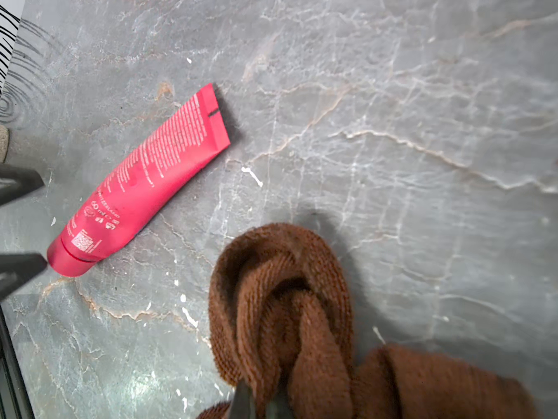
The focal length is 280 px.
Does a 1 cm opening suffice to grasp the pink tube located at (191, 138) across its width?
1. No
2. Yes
1
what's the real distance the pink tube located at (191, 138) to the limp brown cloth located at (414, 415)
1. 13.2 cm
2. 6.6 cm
1
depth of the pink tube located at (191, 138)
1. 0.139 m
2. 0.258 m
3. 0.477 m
1
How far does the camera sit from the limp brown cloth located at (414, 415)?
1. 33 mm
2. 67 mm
2
